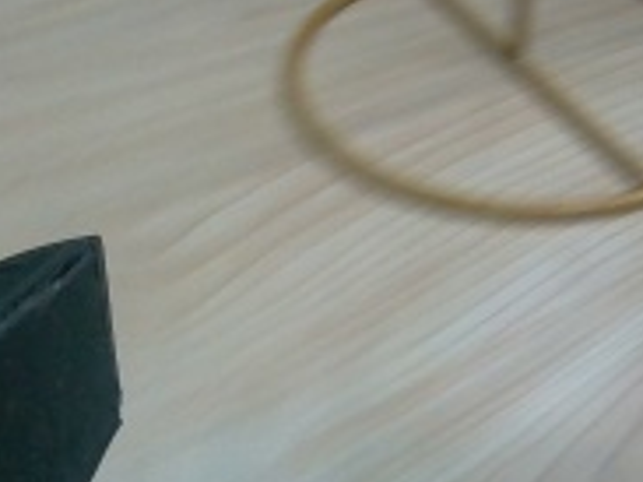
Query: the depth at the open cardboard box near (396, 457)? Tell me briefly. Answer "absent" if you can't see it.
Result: absent
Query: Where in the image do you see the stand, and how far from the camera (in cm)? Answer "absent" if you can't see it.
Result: (525, 89), 25.8 centimeters
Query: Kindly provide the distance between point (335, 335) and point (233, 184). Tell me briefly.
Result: Point (233, 184) lies at a distance from point (335, 335) of about 6.8 centimeters.
